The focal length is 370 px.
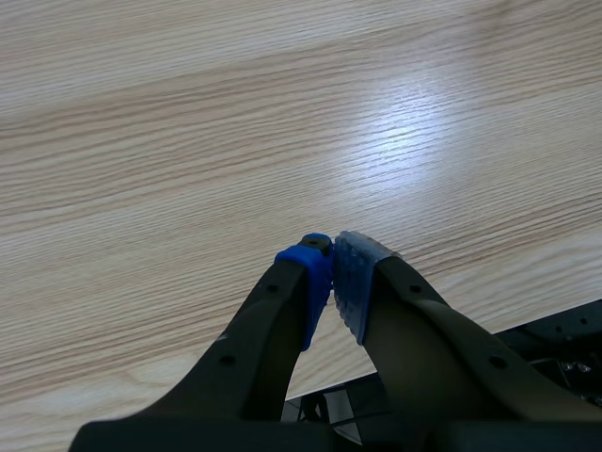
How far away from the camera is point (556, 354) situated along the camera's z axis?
372mm

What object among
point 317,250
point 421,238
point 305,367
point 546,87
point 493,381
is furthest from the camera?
point 546,87

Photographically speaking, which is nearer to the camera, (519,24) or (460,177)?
(460,177)

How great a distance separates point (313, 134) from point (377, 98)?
0.05 meters

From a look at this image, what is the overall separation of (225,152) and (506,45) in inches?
7.72

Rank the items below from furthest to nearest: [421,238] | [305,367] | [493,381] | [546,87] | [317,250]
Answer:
1. [546,87]
2. [421,238]
3. [305,367]
4. [317,250]
5. [493,381]

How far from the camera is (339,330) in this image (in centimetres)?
18.7

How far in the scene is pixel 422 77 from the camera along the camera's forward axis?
0.23 meters

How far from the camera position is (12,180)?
21.2cm

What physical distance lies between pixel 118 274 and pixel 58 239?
41mm

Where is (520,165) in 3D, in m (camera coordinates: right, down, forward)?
(0.127, -0.040, 0.215)

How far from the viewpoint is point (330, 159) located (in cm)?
21.6

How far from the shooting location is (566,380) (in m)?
0.36

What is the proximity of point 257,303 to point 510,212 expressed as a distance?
0.18m

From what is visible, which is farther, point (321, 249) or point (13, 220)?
point (13, 220)

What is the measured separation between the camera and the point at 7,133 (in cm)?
22.1

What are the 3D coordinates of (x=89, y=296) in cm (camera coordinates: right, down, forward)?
(-11.2, 3.3, 19.2)

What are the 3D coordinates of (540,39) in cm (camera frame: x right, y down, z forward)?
(15.6, -12.9, 24.2)

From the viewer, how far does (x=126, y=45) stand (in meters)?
0.24

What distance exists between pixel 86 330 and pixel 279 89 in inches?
6.87

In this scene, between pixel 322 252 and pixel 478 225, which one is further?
pixel 478 225

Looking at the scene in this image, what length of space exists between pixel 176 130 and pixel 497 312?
207 mm

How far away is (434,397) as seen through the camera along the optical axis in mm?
75
